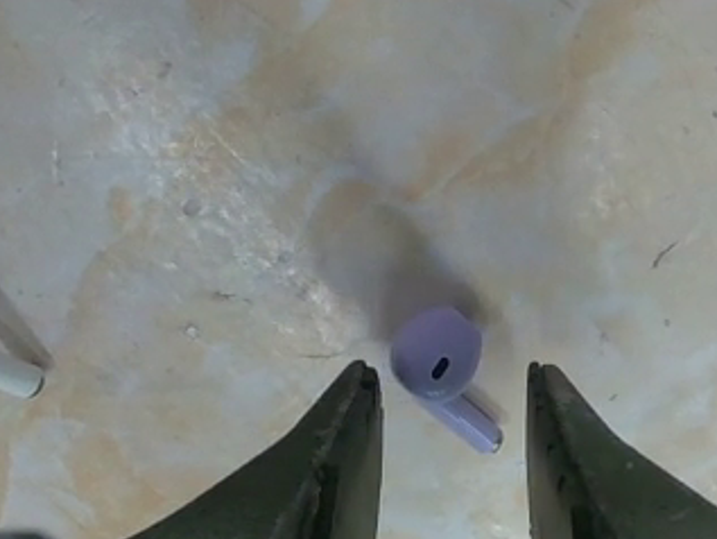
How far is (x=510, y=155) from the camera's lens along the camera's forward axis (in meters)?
0.140

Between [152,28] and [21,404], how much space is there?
0.078 metres

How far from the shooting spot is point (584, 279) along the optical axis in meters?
0.150

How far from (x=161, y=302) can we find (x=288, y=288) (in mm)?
23

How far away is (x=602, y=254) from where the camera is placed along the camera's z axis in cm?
14.7

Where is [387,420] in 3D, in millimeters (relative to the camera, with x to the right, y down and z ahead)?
(6, 28, 168)

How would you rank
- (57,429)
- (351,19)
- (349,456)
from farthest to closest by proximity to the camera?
(57,429) > (351,19) > (349,456)

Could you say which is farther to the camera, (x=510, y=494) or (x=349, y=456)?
(x=510, y=494)

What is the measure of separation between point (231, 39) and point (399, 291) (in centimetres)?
5.0

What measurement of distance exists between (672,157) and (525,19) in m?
0.033

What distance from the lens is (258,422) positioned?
17.0cm

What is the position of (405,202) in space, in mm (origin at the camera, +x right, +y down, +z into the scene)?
(8, -11, 146)

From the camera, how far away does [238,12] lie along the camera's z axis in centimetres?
13.3

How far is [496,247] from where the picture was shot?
14.8cm

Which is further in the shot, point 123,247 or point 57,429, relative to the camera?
point 57,429

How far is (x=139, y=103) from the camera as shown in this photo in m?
0.141

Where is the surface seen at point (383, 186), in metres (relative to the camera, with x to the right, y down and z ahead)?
(0.004, -0.013, 0.145)

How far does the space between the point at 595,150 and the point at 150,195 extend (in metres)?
0.073

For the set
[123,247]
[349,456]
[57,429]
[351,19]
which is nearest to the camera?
[349,456]

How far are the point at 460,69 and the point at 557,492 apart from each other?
0.227 feet

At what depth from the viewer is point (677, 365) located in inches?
6.17

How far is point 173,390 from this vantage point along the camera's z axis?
16.8 centimetres

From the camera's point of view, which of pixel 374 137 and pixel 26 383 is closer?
pixel 374 137
